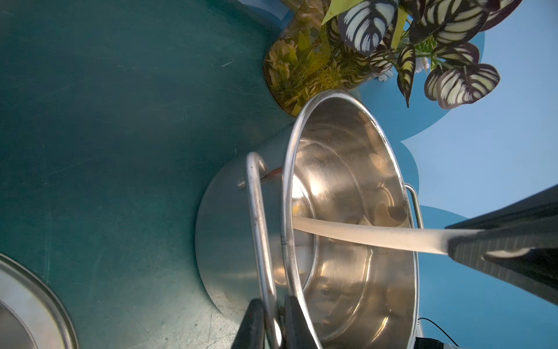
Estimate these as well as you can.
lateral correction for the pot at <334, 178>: Right
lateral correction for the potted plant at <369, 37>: Right
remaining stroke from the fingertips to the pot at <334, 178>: 21.6 cm
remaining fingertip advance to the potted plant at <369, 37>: 17.5 cm
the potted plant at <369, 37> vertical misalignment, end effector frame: 12.2 cm up
